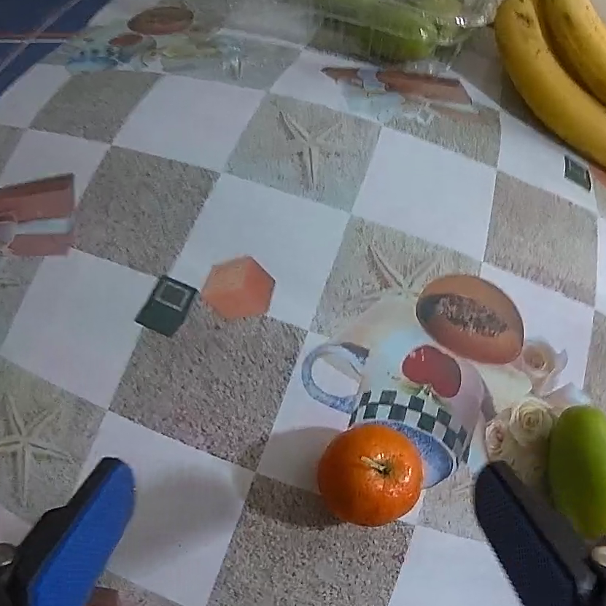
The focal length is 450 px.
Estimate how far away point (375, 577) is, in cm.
15.4
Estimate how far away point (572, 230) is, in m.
0.207
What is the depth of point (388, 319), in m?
0.190
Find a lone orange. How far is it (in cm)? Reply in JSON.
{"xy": [370, 472], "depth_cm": 14.0}
